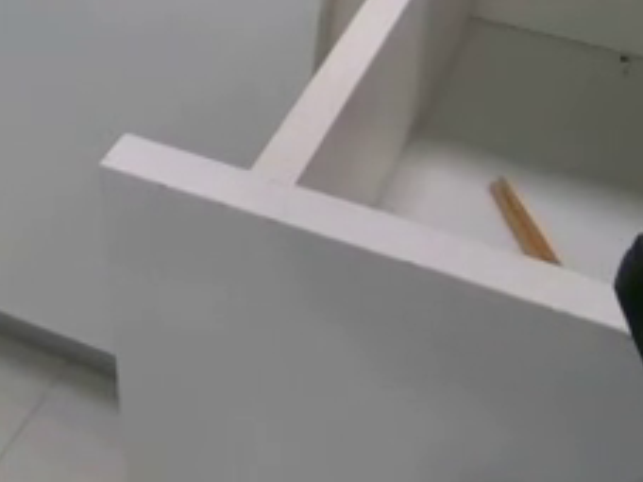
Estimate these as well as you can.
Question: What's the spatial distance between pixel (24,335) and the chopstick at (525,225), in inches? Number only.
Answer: 19.7

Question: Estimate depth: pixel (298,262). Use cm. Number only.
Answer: 27.8

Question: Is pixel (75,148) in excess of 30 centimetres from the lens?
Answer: Yep

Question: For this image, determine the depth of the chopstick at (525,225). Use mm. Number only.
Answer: 533

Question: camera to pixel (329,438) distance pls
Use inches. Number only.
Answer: 13.0

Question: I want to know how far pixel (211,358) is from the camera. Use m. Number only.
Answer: 0.324

